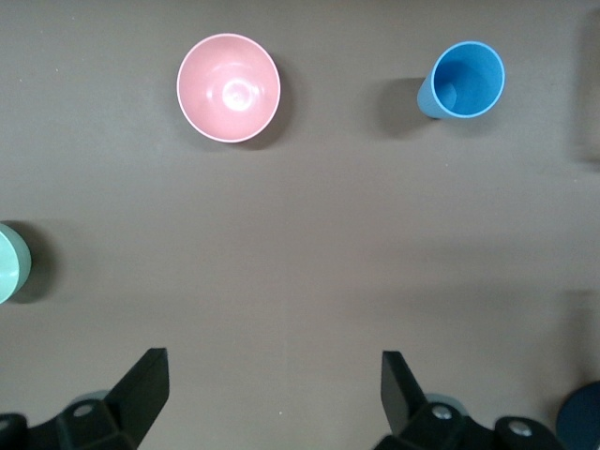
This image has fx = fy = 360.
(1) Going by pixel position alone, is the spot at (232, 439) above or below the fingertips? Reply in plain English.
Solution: The spot at (232, 439) appears below the fingertips in the image.
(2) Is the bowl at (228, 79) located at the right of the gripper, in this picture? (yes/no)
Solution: no
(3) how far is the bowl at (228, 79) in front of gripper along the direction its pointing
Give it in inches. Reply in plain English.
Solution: Depth-wise, along the approach, the bowl at (228, 79) lies in front of the fingers by 14.5 in.
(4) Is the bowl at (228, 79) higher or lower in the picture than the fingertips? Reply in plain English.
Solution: In the picture, the bowl at (228, 79) appears higher than the fingertips.
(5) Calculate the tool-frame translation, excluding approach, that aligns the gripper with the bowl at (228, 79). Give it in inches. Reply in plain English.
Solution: To line the gripper up with the bowl at (228, 79) in its own frame, it should move 3.5 in left and 8.8 in up.
